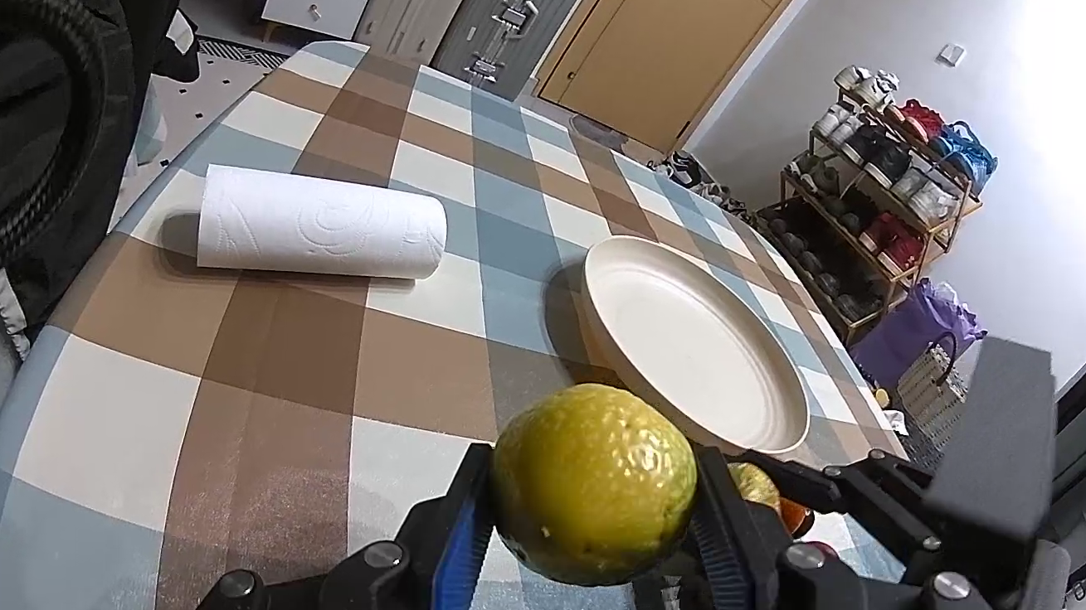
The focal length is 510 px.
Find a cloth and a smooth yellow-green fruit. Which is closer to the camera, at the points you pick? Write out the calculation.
Cloth: at (190, 425), depth ≈ 14.0 cm
Smooth yellow-green fruit: at (596, 477), depth ≈ 9.7 cm
Depths: 9.7 < 14.0
Closer: smooth yellow-green fruit
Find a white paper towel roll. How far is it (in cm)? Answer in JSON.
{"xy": [259, 219], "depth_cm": 18.1}
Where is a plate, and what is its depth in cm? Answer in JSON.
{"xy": [683, 342], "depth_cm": 36.9}
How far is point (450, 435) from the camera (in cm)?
21.0
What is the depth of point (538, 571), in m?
0.103
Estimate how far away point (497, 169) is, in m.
0.417
